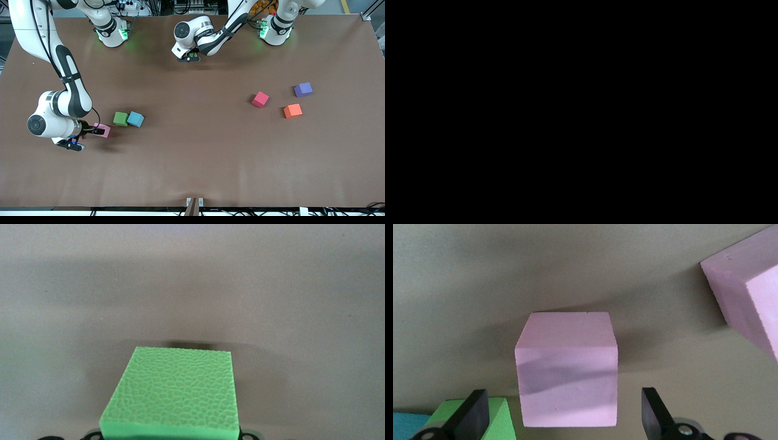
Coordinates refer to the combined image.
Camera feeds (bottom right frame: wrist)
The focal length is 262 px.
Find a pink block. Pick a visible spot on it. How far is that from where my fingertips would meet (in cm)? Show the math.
Where the fingertips would meet: pixel (565, 391), depth ≈ 16.4 cm
Pink block: pixel (567, 367), depth ≈ 15.9 cm
Forward = object depth - fingertip depth = 15.9 - 16.4 = -0.5 cm
Right of the fingertips ≈ 0.1 cm
Down from the fingertips ≈ -1.7 cm
Total distance = √(forward² + right² + down²) = √((-0.5)² + 0.1² + (-1.7)²) = 1.8 cm
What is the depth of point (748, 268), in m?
0.153
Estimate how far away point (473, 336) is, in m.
0.217
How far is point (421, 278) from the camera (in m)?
0.203
